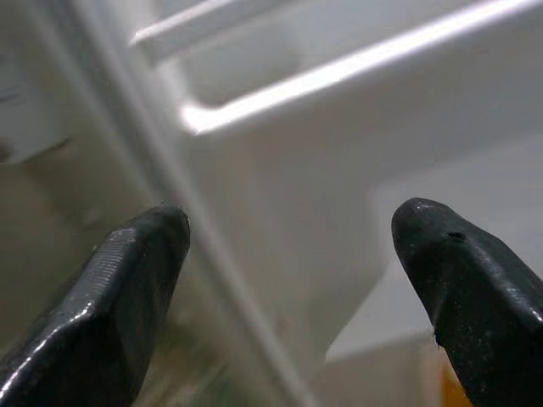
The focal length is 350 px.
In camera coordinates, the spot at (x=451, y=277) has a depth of 7 cm.
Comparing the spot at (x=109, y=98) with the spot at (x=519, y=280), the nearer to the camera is the spot at (x=519, y=280).
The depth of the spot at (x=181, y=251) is 10 cm.
